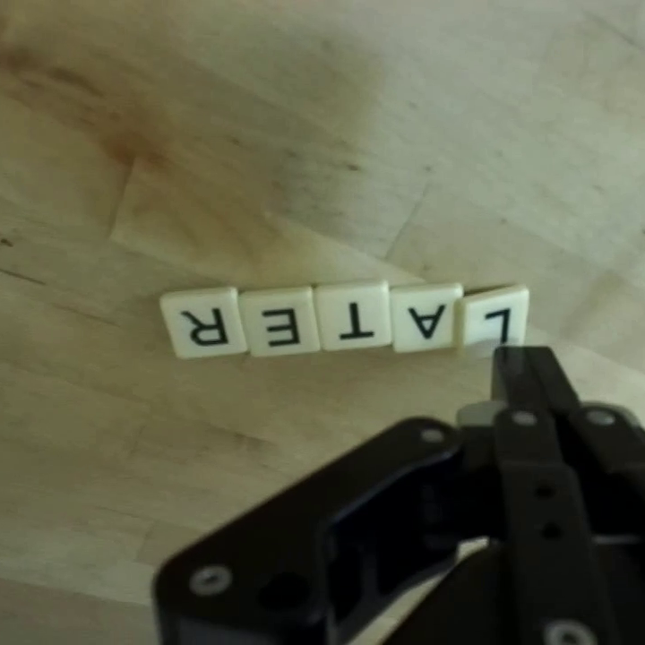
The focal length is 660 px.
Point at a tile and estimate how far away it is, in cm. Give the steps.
Position in the image: (355, 328)
Edge pixels: (318, 319), (389, 312)
Apparent size = sqrt((389 - 318)^2 + (319 - 312)^2) = 71 px
Physical size: about 1.8 cm
Distance from the camera = focal length * physical size / apparent size = 660 * 1.8 / 71 = 16.7 cm
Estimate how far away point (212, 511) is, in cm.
21.3
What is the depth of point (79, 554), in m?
0.219
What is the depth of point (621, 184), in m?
0.159
